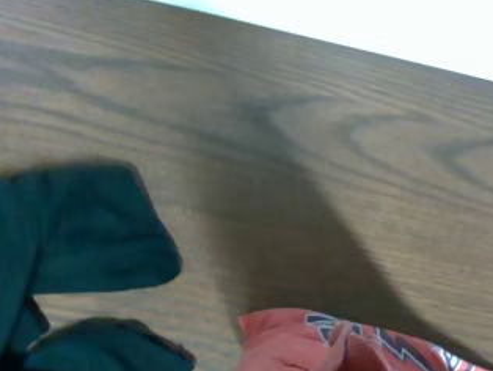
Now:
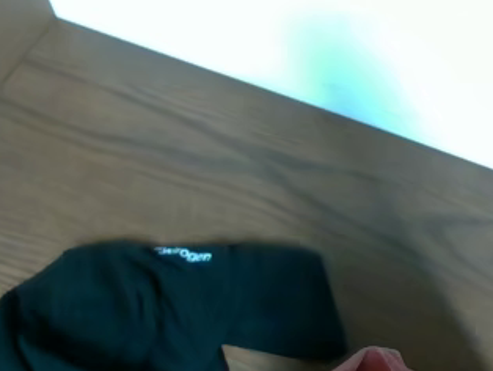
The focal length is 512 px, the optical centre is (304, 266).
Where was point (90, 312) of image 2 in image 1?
out of view
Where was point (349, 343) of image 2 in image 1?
[184, 262]
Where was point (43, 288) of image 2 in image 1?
out of view
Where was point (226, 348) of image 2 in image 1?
[40, 297]
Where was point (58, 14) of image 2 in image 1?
out of view
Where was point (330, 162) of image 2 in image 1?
[123, 54]
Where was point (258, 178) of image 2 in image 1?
[35, 87]
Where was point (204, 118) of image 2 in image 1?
out of view
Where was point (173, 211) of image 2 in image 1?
out of view
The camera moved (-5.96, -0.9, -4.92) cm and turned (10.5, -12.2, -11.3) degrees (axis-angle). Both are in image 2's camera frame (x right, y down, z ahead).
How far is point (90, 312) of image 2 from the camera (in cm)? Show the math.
Same point in image 1: out of view, so can't triangulate
Depth by eye ≈ 46.9 cm
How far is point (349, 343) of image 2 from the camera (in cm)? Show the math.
Same point in image 1: (184, 262)
Lens distortion: small
Without the rotation = (184, 262) rotated by (-10.5, 12.2, 11.3) degrees = (288, 343)
Disparity in x = 288 - 349 = -61 px
Pixels from centre = 288 - 304 = -16 px
Depth = (focal length × move right - pixels from centre × move ahead) / disparity = (512 × (-5.96) - (-16) × (-4.92)) / (-61) = (-3051.52 - 78.72) / (-61) = -3130.24 / (-61) = 51.3 cm
